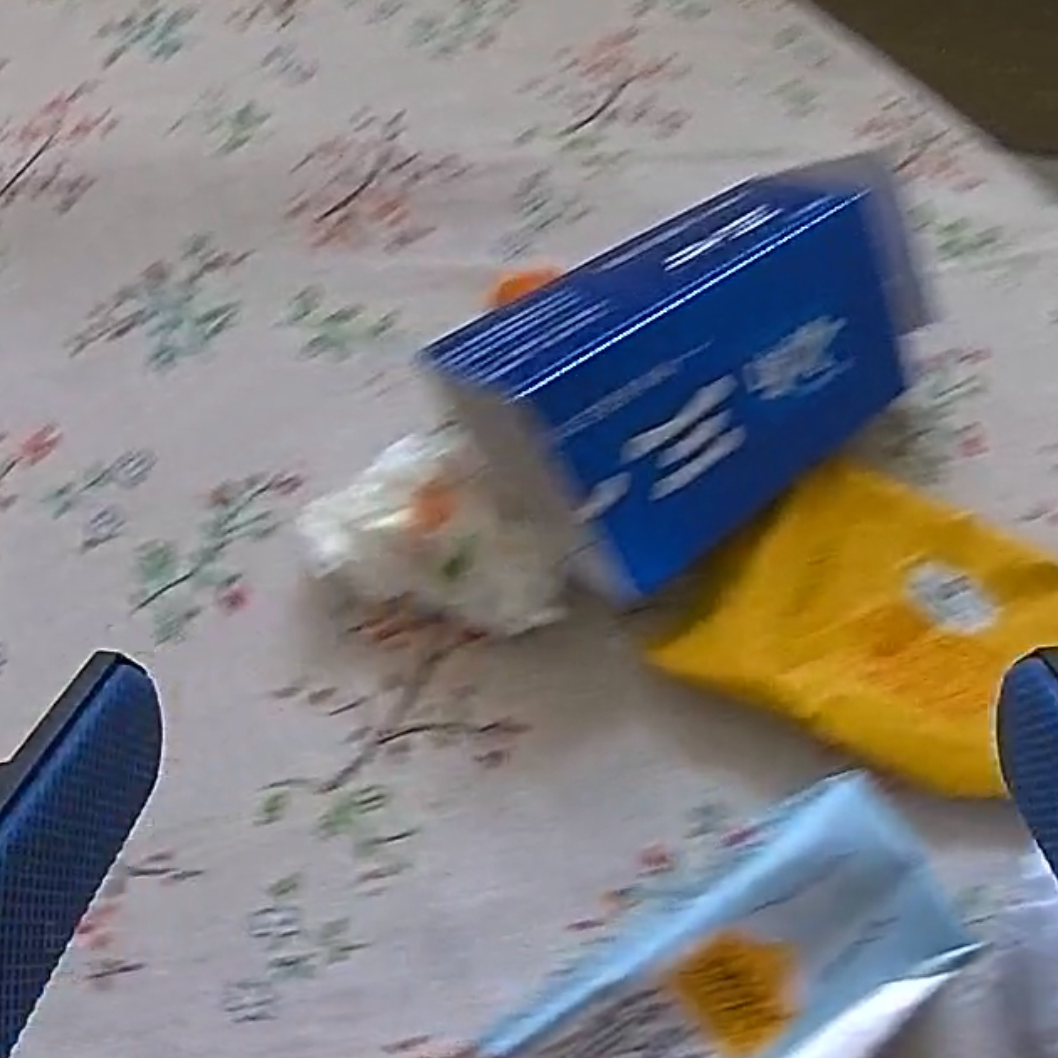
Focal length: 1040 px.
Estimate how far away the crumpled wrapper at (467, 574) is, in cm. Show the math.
Actual size ≈ 5.2 cm
Edges: (357, 475), (527, 629)
Apparent size = √((527 - 357)² + (629 - 475)²) = 229 px
Depth = focal length · actual size / apparent size = 1040 · 5.2 / 229 = 23.6 cm
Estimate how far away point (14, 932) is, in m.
0.068
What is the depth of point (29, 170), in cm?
30.1
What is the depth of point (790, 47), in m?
0.393
